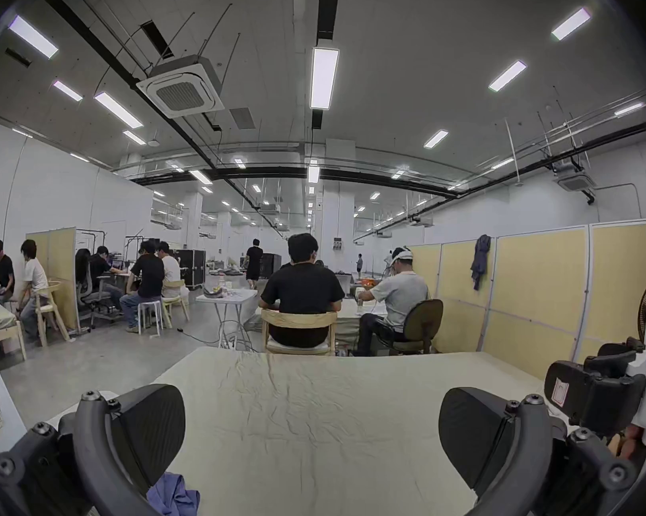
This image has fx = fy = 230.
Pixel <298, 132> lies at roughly 650 cm from the camera.
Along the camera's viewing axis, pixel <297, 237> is 159 cm out.
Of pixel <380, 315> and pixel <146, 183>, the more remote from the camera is pixel <146, 183>.
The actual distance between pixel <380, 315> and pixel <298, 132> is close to 646 cm.
